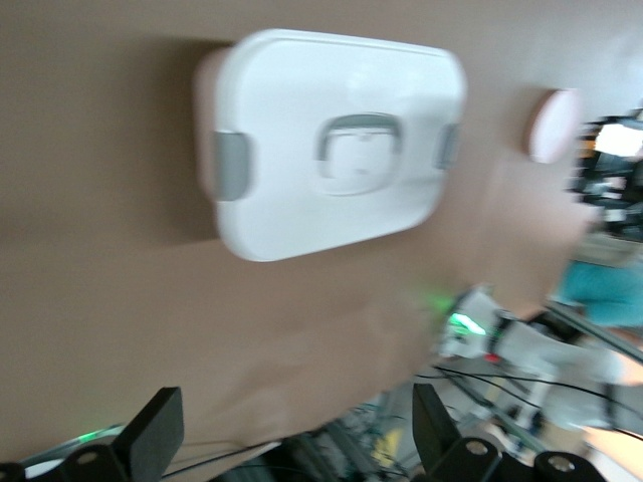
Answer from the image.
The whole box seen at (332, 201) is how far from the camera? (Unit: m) 0.455 metres
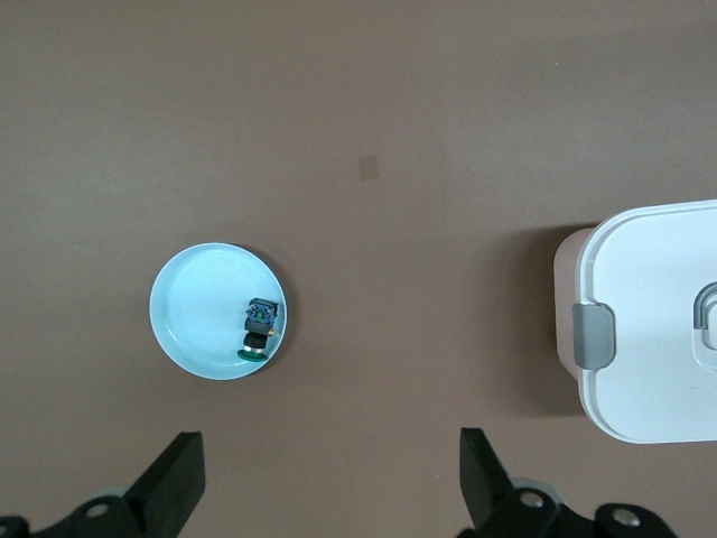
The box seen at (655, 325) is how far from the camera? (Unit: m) 0.413 metres
